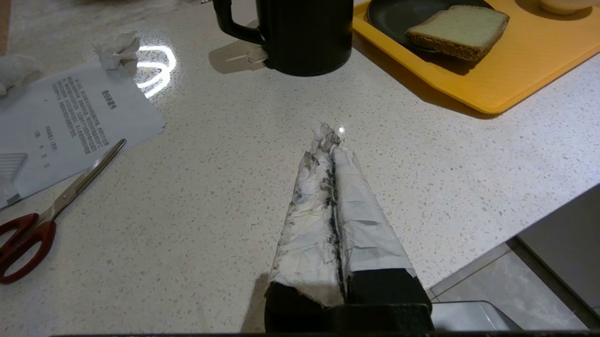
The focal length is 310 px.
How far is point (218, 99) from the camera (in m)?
0.437
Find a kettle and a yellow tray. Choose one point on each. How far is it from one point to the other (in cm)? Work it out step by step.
Kettle: at (305, 34), depth ≈ 40.3 cm
Yellow tray: at (515, 70), depth ≈ 43.3 cm
Gap in the image plane ≈ 30.2 cm
Depth gap = 43.3 − 40.3 = 3.0 cm
Straight-line distance = √(gap in the image plane² + depth gap²) = √(30.2² + 3.0²) = 30.3 cm
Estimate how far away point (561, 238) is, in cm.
94.6
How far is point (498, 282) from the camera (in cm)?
105.3
